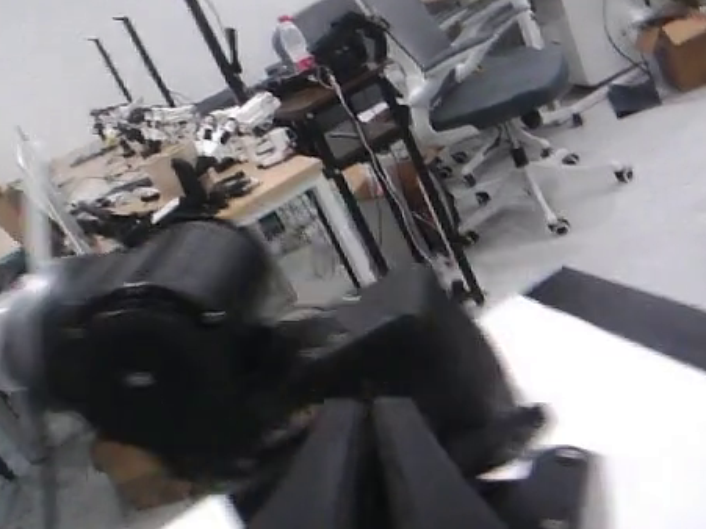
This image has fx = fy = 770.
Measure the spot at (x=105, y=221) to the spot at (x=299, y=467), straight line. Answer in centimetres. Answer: ~221.9cm
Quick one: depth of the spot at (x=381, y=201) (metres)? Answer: ~2.648m
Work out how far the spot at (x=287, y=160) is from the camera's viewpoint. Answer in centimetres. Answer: ~208.5cm
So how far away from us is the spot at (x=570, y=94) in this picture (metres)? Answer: ~3.796m
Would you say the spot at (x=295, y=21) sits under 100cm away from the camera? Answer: no
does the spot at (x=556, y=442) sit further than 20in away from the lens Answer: yes
